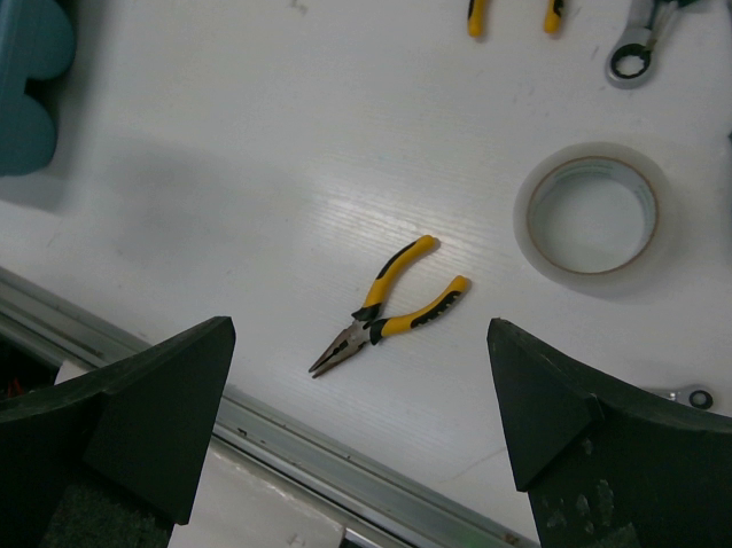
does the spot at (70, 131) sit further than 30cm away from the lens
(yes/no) Yes
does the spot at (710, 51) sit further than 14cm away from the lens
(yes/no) Yes
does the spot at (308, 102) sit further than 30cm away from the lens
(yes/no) Yes
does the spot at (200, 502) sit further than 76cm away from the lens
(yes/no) No
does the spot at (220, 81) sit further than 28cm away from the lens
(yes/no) Yes
